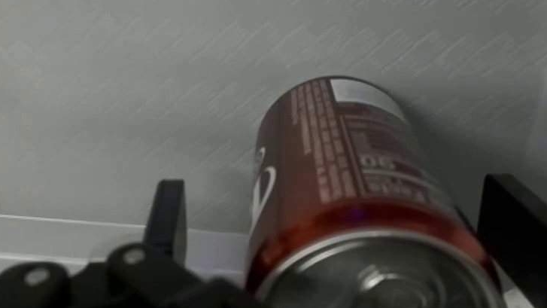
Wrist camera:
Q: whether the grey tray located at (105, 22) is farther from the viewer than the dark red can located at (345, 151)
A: yes
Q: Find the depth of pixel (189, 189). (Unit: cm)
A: 22 centimeters
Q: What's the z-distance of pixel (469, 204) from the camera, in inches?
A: 9 inches
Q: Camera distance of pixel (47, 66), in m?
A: 0.20 meters
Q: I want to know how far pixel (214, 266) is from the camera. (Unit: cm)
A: 22 centimeters
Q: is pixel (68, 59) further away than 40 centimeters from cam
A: no
